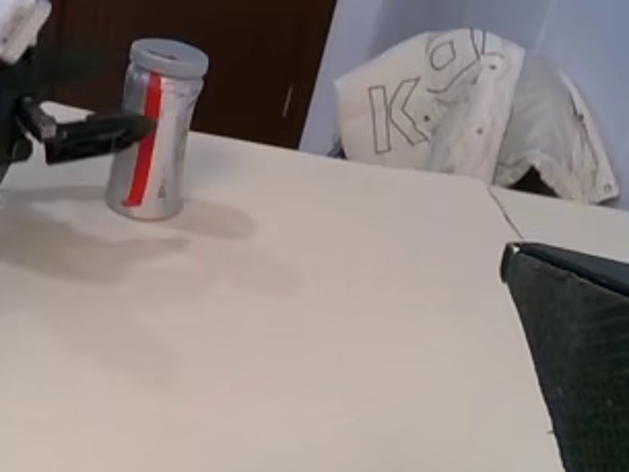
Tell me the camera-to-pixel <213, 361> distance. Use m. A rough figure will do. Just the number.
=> 0.42
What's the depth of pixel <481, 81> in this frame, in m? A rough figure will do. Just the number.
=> 1.42
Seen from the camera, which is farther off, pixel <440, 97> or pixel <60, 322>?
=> pixel <440, 97>
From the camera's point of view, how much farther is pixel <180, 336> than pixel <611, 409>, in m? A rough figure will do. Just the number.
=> 0.34
